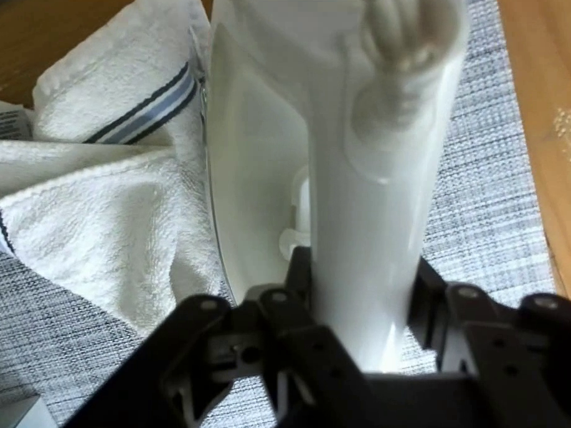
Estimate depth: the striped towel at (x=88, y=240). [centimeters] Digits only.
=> 25.3
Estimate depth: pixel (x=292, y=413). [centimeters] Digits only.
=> 8.7
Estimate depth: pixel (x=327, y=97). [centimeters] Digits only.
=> 12.3
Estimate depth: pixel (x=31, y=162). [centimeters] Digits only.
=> 23.9
